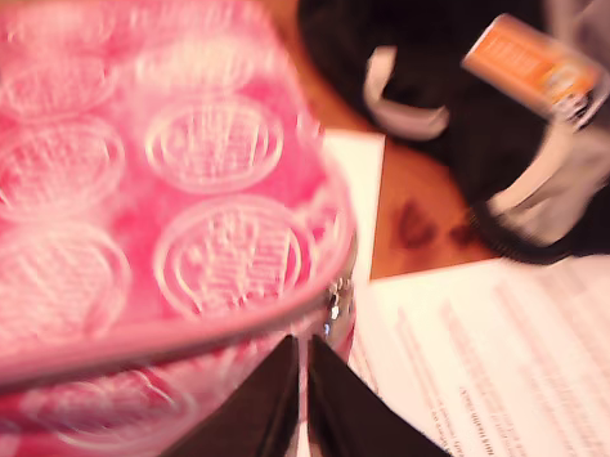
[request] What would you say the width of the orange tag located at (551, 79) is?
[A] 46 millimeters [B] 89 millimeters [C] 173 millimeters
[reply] [A]
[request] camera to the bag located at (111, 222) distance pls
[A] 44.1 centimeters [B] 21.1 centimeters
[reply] [B]
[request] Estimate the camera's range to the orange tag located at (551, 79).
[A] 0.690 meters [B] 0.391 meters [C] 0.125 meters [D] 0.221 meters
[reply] [B]
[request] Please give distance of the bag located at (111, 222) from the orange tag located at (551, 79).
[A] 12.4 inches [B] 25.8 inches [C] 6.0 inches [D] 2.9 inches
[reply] [A]
